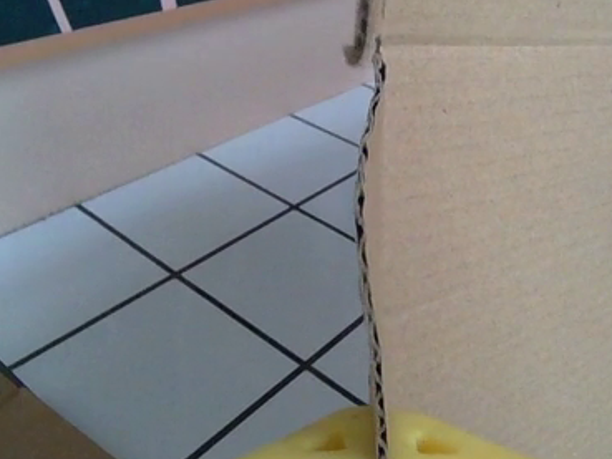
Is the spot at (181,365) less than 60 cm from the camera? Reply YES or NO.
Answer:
YES.
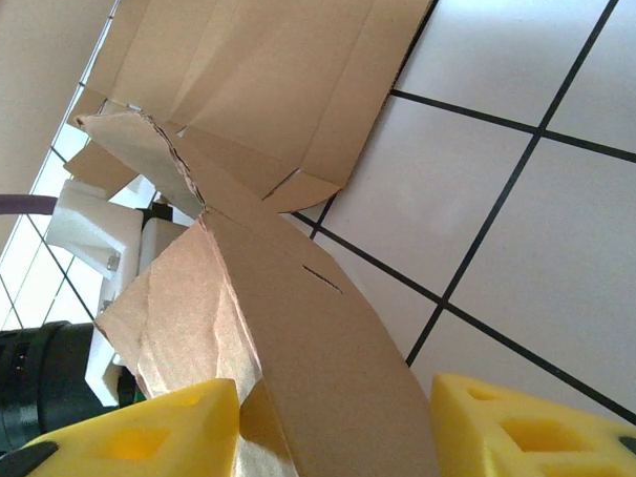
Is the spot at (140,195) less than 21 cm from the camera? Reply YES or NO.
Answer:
NO.
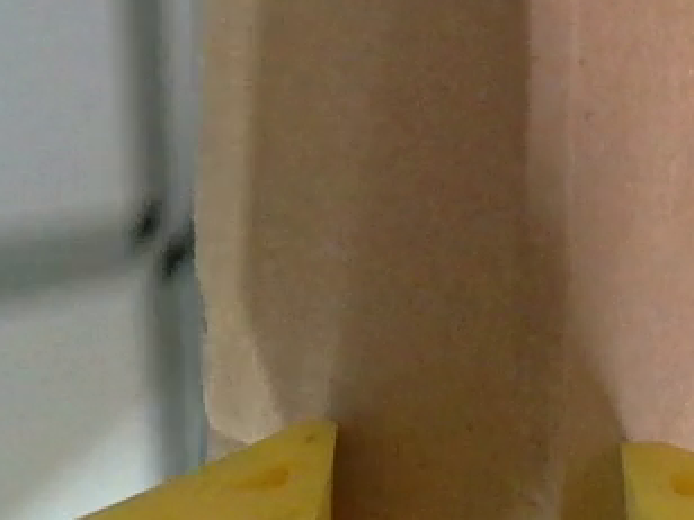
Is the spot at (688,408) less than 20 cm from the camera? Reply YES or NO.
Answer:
YES.
